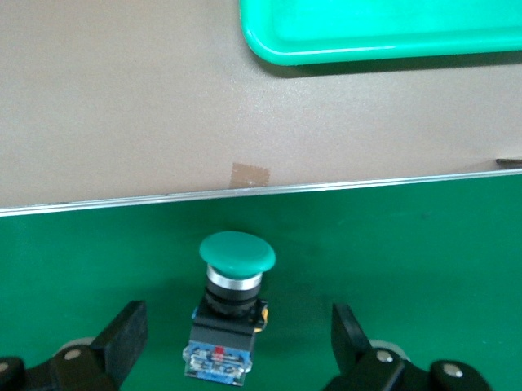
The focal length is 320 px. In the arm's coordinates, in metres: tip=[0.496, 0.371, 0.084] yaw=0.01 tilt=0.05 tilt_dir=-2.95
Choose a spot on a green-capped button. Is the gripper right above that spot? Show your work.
Green-capped button: at (230, 306)
Going straight down, the gripper lands at: (242, 311)
Offset right in the picture ~ -0.005 m
Offset up in the picture ~ 0.005 m
Picture right, in the arm's axes = (cos(yaw), sin(yaw)) = (cos(0.01), sin(0.01)) = (1.000, 0.010)
Picture up, in the arm's axes = (-sin(yaw), cos(yaw)) = (-0.010, 1.000)
Move = offset right * picture right + offset up * picture up = -0.005 * (1.000, 0.010) + 0.005 * (-0.010, 1.000) = (-0.005, 0.005) m
Target = tip + move = (0.496, 0.371) + (-0.005, 0.005) = (0.491, 0.376) m
Length of the move = sqrt((-0.005)**2 + 0.005**2) = 0.007 m
Lined up (within 0.02 m)? 0.007 < 0.02, so yes
